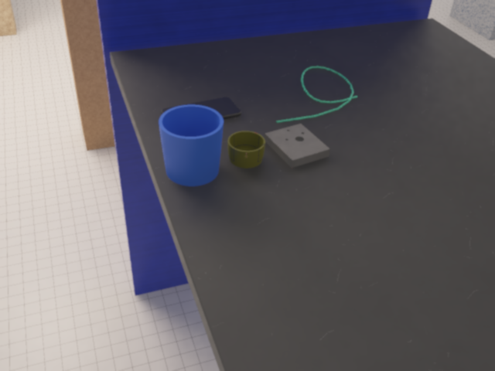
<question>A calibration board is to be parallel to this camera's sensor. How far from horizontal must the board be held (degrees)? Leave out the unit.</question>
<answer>52</answer>
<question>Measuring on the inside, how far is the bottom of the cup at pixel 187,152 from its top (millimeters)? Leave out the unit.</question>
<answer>90</answer>
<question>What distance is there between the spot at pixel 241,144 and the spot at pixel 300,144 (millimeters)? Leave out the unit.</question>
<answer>102</answer>
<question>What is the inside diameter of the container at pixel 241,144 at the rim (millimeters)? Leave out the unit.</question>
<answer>58</answer>
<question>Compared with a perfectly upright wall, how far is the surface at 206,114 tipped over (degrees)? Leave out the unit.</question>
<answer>3</answer>
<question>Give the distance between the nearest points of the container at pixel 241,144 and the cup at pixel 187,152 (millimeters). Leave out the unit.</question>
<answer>18</answer>
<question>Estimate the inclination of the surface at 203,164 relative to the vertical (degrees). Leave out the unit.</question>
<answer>4</answer>
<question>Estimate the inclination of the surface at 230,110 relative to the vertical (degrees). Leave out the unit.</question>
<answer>89</answer>
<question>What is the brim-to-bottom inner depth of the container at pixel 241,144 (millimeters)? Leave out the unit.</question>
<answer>32</answer>
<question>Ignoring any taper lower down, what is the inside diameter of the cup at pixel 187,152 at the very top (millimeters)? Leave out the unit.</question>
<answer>89</answer>
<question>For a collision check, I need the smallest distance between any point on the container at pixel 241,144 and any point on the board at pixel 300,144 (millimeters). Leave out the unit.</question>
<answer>26</answer>
